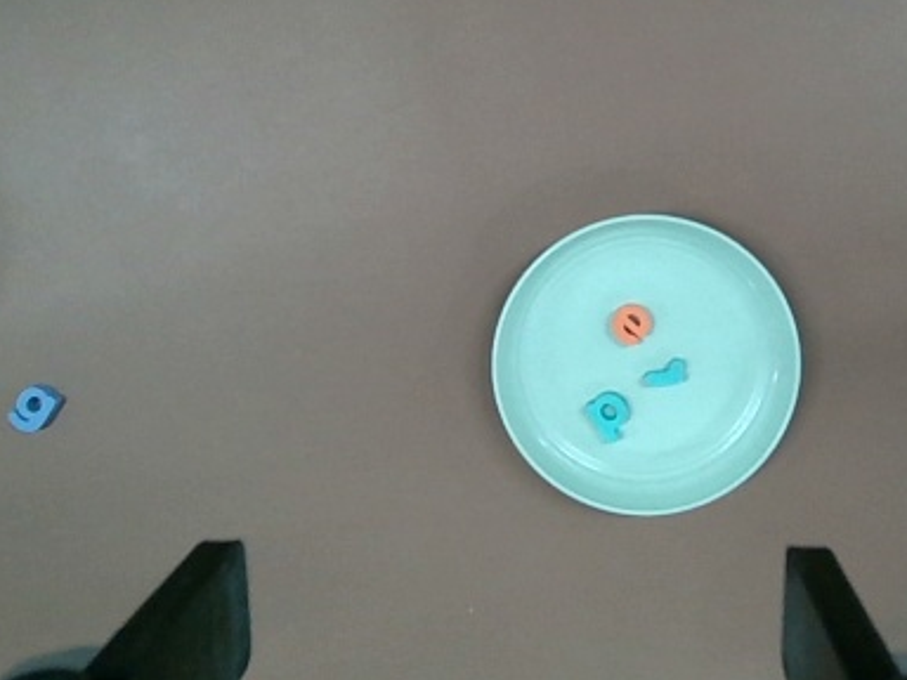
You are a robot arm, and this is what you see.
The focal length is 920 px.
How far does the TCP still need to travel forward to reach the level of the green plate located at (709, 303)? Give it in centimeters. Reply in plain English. Along the gripper's pointing direction, the green plate located at (709, 303) lies ahead of the fingertips by 43.5 centimeters.
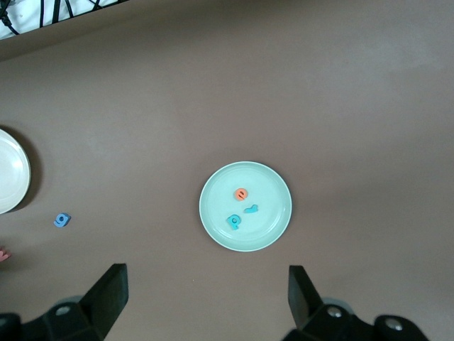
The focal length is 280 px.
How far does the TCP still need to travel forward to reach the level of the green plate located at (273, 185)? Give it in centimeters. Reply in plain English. Along the gripper's pointing direction, the green plate located at (273, 185) lies ahead of the fingertips by 43.3 centimeters.
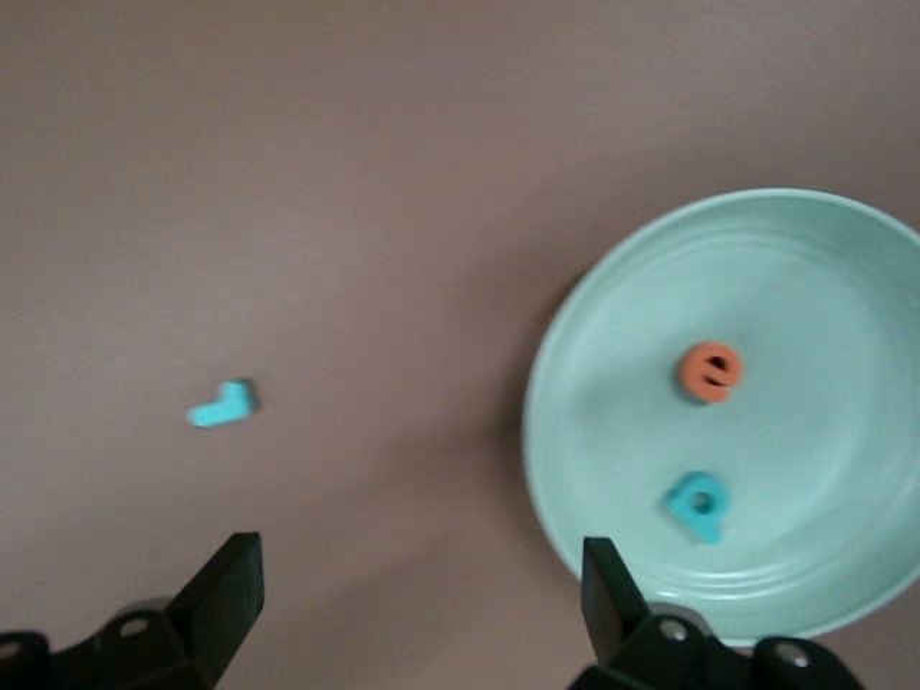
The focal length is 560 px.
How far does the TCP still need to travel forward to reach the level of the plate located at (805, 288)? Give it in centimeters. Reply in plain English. Along the gripper's pointing direction, the plate located at (805, 288) lies ahead of the fingertips by 8.7 centimeters.
